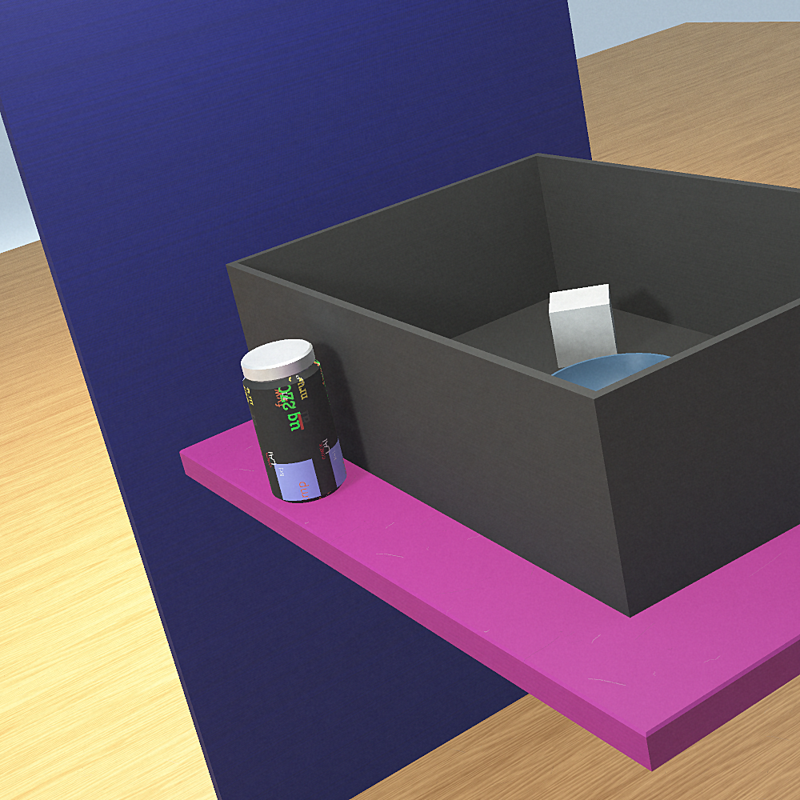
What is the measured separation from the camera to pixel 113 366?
5.201 feet

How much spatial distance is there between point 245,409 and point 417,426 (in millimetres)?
574

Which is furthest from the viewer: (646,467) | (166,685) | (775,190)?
(166,685)

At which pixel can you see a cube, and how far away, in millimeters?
[582,324], 1389 millimeters

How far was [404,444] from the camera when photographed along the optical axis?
119.0 centimetres

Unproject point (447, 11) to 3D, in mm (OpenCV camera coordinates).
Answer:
(60, -486, 1722)

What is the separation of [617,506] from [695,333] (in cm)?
52.7

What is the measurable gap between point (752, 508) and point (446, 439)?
0.25 m

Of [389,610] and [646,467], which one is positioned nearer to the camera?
[646,467]

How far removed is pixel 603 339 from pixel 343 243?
11.52 inches

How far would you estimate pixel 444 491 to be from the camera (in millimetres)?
1155

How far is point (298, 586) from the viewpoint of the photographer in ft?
5.87

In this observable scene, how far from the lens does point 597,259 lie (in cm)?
153.1

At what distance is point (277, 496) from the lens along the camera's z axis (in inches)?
49.43

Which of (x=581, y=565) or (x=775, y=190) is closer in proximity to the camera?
(x=581, y=565)

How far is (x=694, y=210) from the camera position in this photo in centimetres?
136.0

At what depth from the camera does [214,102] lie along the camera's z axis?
62.25 inches

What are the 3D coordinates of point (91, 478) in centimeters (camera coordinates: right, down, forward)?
(-71.0, 17.9, 317.0)
